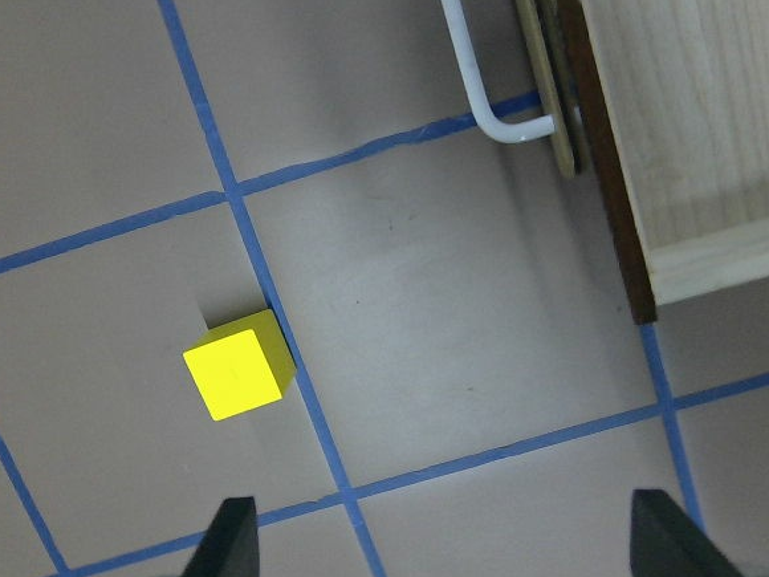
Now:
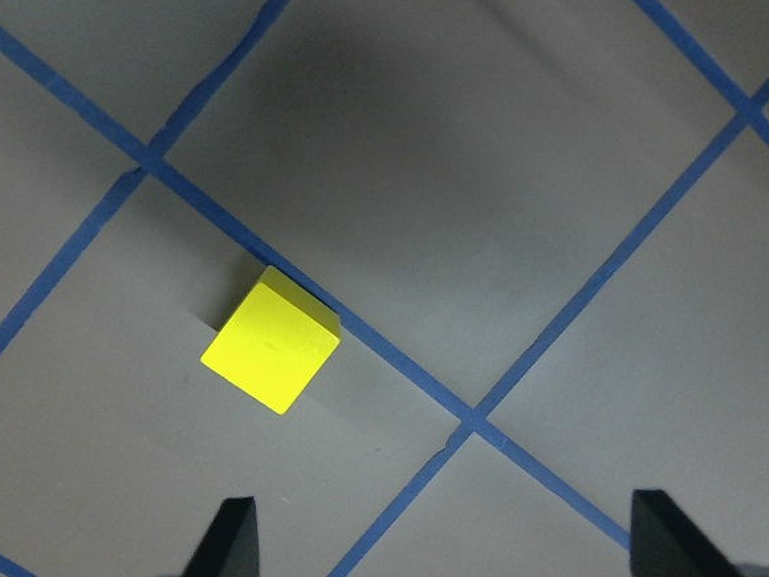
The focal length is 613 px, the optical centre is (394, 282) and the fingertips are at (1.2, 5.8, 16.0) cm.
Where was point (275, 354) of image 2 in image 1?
[233, 380]
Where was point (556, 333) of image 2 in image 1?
[439, 472]
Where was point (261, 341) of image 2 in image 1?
[229, 366]
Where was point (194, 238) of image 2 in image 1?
[230, 261]
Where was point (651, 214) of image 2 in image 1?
[554, 434]
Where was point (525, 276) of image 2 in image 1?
[439, 422]
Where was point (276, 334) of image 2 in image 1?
[242, 367]
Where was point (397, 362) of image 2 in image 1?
[317, 424]
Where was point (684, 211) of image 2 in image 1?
[581, 445]
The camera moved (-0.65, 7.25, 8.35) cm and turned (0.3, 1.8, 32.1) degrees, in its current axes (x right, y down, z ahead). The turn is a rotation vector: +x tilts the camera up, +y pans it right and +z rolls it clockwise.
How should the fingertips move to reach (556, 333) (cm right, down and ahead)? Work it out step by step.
Match in image 1: (439, 472)
Lens distortion: small
Without the rotation = (439, 472) rotated by (-0.3, -1.8, -32.1) degrees = (515, 427)
Parallax in y = 427 - 333 = 94 px
Pixels from centre = 427 - 282 = 145 px
Depth = (focal length * move down - pixels from centre * move ahead) / parallax = (613 * 7.25 - 145 * 8.35) / 94 = (4444.25 - 1210.75) / 94 = 3233.5 / 94 = 34.4 cm
Right of the camera = (x - centre x) * depth / focal length = (556 - 394) * 34.4 / 613 = 9.1 cm
Down from the camera = (y - centre y) * depth / focal length = (333 - 282) * 34.4 / 613 = 2.9 cm
Offset = (right, down, depth) - fingertips = (9.1, 2.9, 34.4) - (1.2, 5.8, 16.0) = (7.9, -2.9, 18.4) cm
Between the fingers? no
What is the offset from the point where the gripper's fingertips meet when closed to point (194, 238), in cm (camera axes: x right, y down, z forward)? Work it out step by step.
Match in image 1: (230, 261)
Lens distortion: small
Without the rotation = (230, 261) rotated by (-0.3, -1.8, -32.1) degrees = (225, 360)
Parallax in y = 360 - 238 = 122 px
Pixels from centre = 360 - 282 = 78 px
Depth = (focal length * move down - pixels from centre * move ahead) / parallax = (613 * 7.25 - 78 * 8.35) / 122 = (4444.25 - 651.3) / 122 = 3792.95 / 122 = 31.1 cm
Right of the camera = (x - centre x) * depth / focal length = (194 - 394) * 31.1 / 613 = -10.1 cm
Down from the camera = (y - centre y) * depth / focal length = (238 - 282) * 31.1 / 613 = -2.2 cm
Offset = (right, down, depth) - fingertips = (-10.1, -2.2, 31.1) - (1.2, 5.8, 16.0) = (-11.3, -8.0, 15.1) cm
Between the fingers? no
